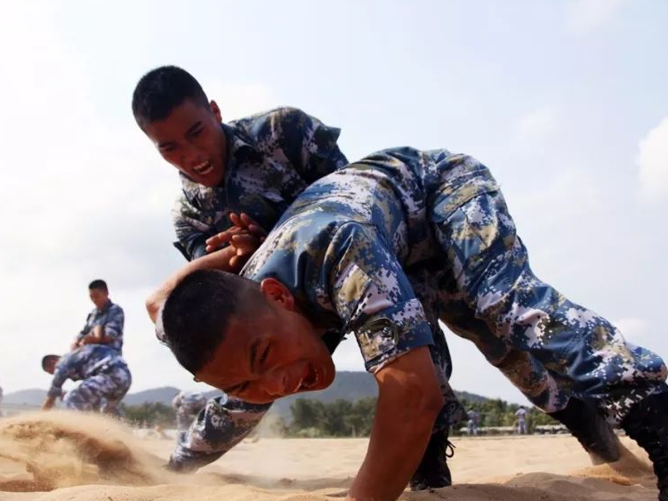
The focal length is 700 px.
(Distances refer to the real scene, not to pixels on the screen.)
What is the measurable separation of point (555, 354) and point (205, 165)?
179cm

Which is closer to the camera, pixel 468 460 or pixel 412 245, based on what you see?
pixel 412 245

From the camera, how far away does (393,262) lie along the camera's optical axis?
211cm

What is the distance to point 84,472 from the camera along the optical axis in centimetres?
350

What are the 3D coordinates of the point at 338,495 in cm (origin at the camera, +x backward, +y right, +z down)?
(-285, 2, 99)

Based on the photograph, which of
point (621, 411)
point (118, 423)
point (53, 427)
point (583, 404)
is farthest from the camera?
point (118, 423)

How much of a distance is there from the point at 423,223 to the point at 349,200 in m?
0.47

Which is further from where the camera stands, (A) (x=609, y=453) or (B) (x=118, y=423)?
(B) (x=118, y=423)

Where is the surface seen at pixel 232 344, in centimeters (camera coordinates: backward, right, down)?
(-199, -29, 27)

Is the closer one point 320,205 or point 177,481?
point 320,205

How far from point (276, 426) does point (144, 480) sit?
38.6 ft

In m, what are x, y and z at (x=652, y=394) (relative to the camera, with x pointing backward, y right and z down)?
(-2.06, 0.93, 0.42)

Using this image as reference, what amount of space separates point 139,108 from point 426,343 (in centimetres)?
184

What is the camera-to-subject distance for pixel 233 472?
14.5ft

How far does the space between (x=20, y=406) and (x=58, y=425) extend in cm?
1200

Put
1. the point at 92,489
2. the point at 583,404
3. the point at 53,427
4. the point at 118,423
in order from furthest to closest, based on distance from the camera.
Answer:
1. the point at 118,423
2. the point at 53,427
3. the point at 583,404
4. the point at 92,489

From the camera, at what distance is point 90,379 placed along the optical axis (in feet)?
23.6

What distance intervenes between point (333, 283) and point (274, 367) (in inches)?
12.0

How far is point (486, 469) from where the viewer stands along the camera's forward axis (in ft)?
14.4

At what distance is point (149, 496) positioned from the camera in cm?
257

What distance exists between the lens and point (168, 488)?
284 cm

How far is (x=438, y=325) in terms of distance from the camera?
315 cm

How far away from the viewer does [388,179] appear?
2642mm
